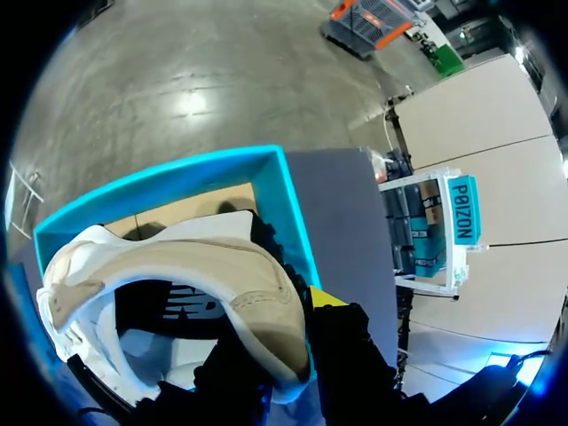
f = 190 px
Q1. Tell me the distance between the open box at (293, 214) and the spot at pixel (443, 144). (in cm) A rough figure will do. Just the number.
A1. 197

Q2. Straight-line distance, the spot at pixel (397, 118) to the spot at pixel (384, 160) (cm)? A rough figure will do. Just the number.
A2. 100

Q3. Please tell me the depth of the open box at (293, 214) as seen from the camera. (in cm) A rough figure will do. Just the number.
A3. 19

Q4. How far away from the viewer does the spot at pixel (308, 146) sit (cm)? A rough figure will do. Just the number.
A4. 130

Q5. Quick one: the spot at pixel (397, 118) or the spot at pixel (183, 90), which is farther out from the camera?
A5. spot at pixel (397, 118)

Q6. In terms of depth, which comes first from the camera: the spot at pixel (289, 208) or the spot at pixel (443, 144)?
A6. spot at pixel (289, 208)

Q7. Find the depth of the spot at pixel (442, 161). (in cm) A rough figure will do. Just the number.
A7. 138

